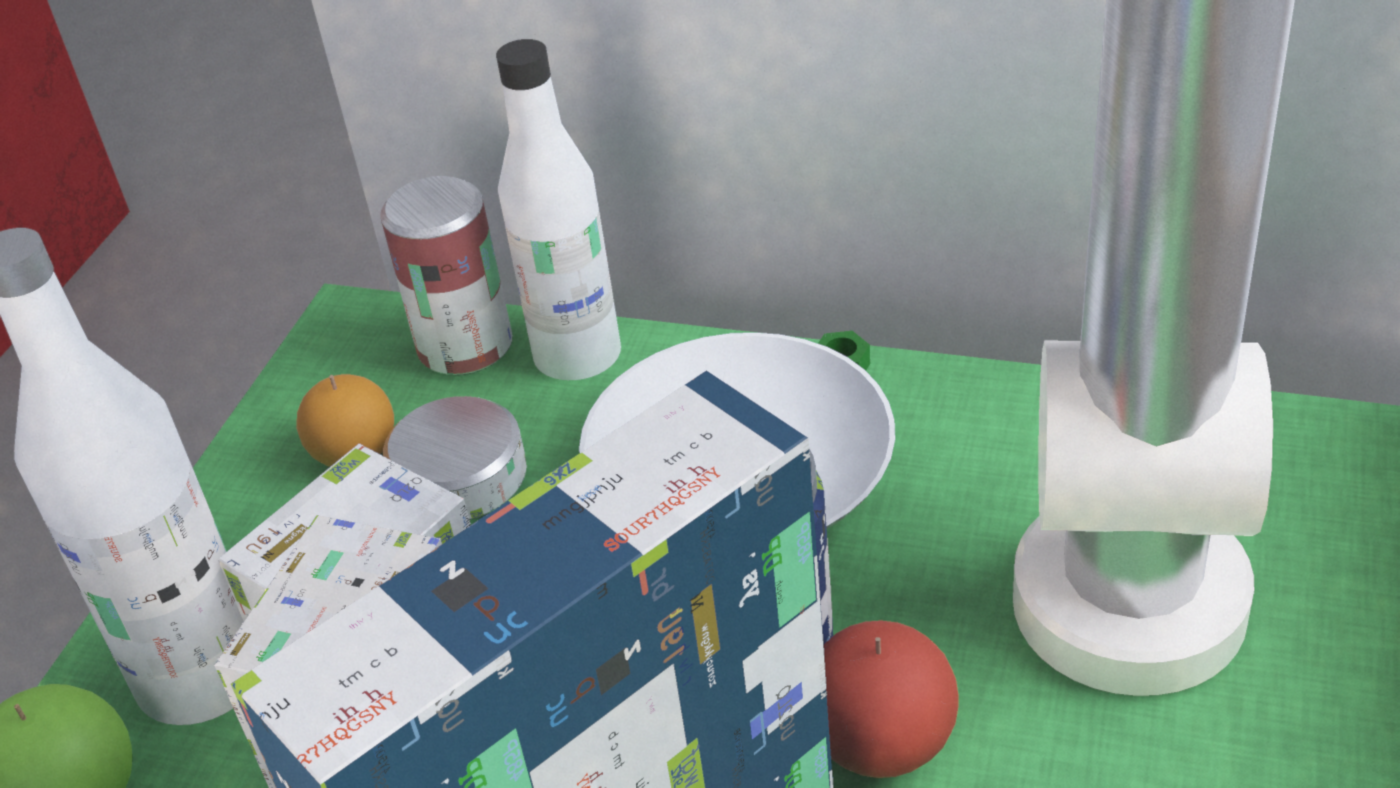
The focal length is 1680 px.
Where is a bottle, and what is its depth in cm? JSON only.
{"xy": [553, 225], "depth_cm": 103.3}
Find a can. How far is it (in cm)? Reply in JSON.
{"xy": [447, 274], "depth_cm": 107.0}
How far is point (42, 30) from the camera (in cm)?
244.3
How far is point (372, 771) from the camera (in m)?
0.536
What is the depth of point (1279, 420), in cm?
102.6
